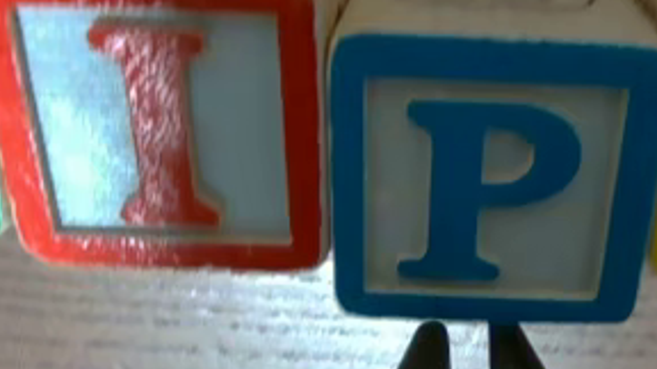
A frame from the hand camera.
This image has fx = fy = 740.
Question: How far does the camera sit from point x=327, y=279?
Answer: about 0.11 metres

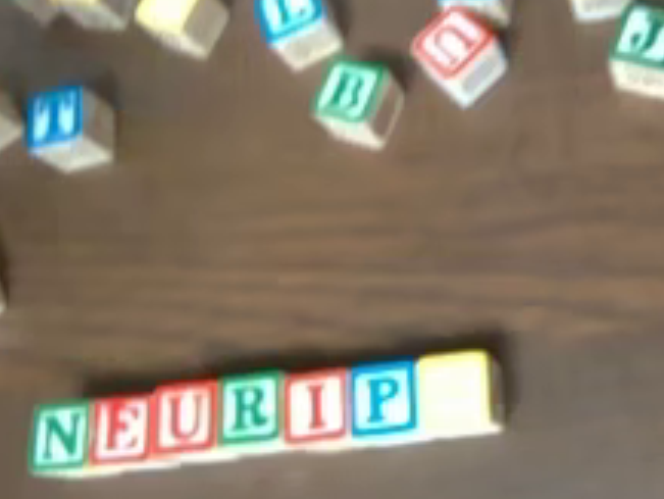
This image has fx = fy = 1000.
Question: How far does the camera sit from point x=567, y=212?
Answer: about 0.45 metres

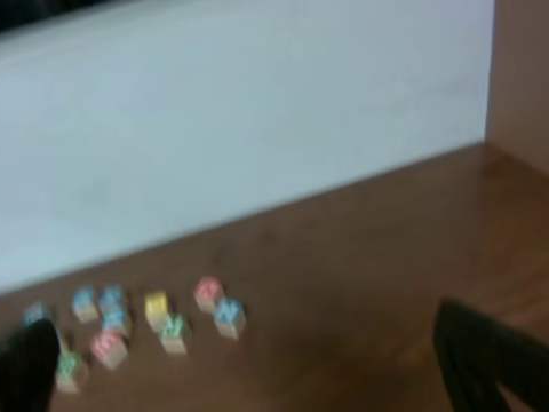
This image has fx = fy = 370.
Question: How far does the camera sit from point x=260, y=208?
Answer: about 0.69 metres

